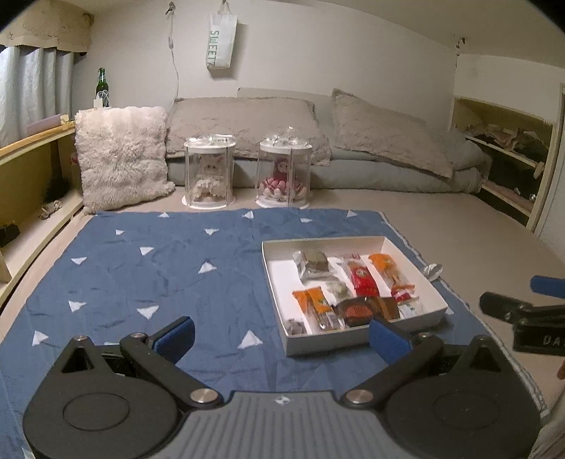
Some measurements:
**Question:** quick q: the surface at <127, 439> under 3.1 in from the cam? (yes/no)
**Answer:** yes

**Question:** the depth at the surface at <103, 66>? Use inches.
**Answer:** approx. 33.1 in

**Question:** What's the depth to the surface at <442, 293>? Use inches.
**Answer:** approx. 20.5 in

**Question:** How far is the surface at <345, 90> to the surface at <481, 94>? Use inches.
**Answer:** approx. 35.5 in

